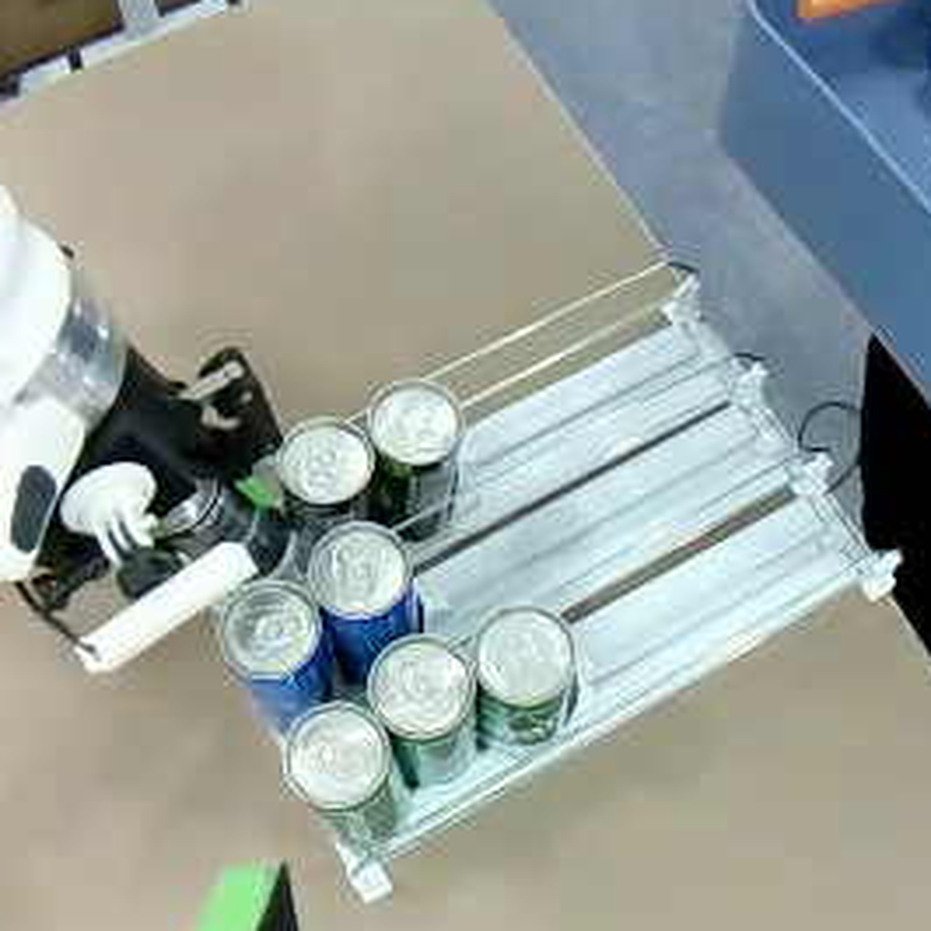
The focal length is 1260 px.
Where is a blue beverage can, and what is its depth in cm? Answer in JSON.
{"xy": [362, 575], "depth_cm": 61.7}
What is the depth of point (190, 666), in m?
0.737
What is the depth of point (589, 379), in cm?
82.0
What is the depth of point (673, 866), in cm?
71.6
